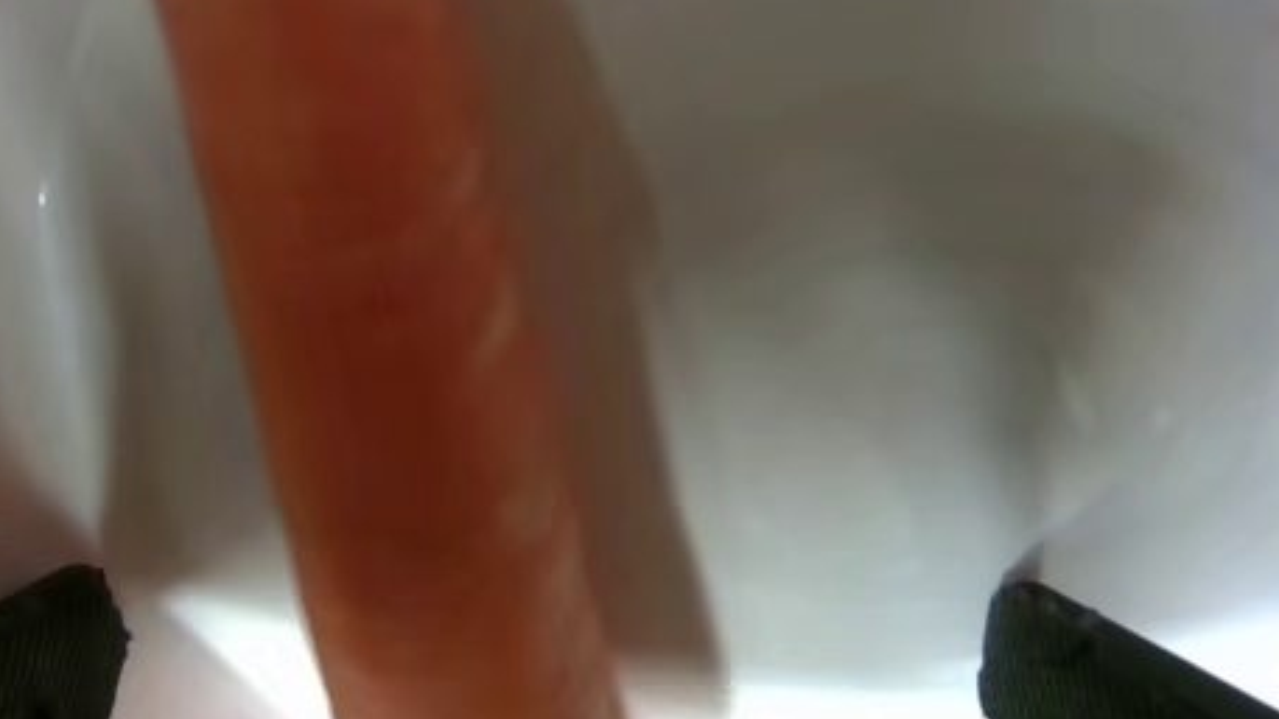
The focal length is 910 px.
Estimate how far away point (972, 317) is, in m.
0.077
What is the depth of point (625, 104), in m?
0.070
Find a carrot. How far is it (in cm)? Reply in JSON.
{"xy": [337, 127], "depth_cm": 6.9}
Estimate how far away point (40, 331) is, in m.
0.082
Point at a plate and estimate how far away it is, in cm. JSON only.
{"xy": [964, 79], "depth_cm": 6.6}
